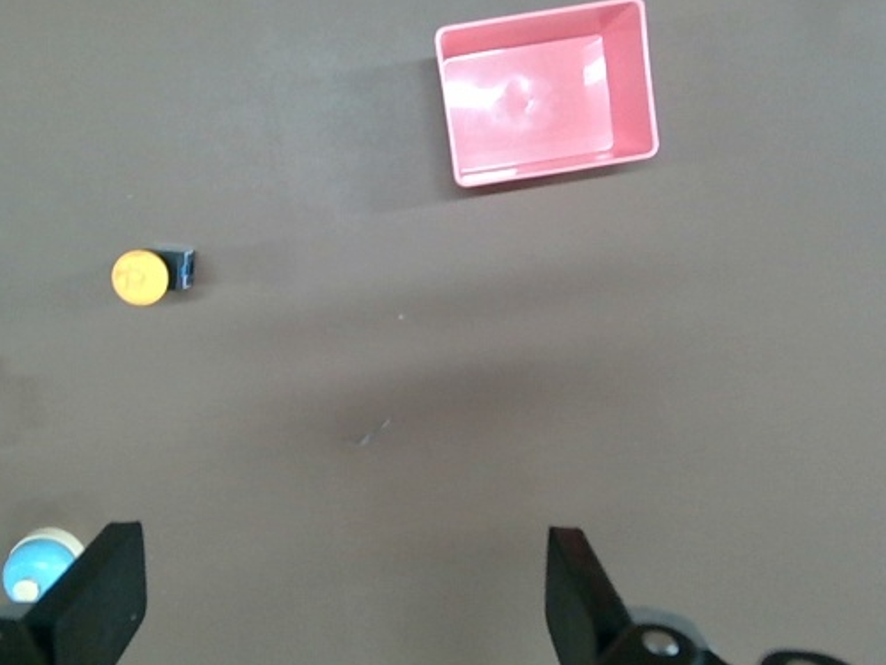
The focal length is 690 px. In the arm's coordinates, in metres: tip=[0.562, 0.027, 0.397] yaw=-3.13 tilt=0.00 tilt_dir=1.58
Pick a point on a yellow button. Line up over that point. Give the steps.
Yellow button: at (139, 275)
Spot straight below the gripper: (380, 309)
Error right in the image ~ -0.164 m
Error up in the image ~ 0.038 m
Image right, in the arm's axes = (cos(yaw), sin(yaw)) = (cos(-3.13), sin(-3.13)) = (-1.000, -0.012)
Image up, in the arm's axes = (-sin(yaw), cos(yaw)) = (0.012, -1.000)
Move = error right * image right + error up * image up = -0.164 * (-1.000, -0.012) + 0.038 * (0.012, -1.000) = (0.164, -0.036) m
Goal = tip + move = (0.562, 0.027) + (0.164, -0.036) = (0.726, -0.009) m
Length of the move = sqrt(0.164**2 + (-0.036)**2) = 0.168 m
Lined up before moving (within 0.02 m)? 0.168 >= 0.02, so no
